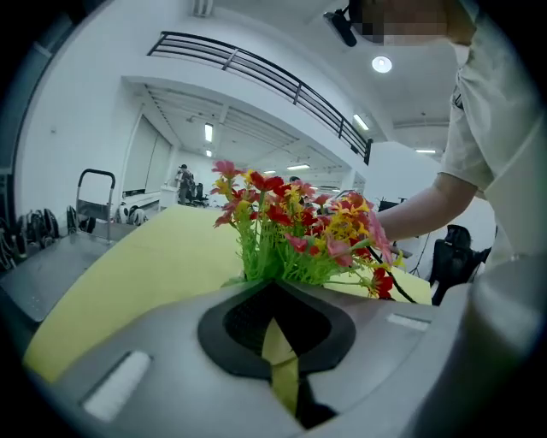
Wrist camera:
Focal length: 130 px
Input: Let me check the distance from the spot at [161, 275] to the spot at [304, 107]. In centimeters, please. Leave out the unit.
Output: 342.5
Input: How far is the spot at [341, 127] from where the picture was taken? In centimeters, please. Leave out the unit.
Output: 285.8
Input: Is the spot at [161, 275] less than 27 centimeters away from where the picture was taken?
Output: Yes.
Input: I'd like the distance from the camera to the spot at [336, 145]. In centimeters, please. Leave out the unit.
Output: 269.5
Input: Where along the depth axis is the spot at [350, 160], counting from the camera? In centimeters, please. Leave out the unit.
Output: 304.7
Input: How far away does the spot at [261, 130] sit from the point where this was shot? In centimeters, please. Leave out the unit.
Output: 296.3
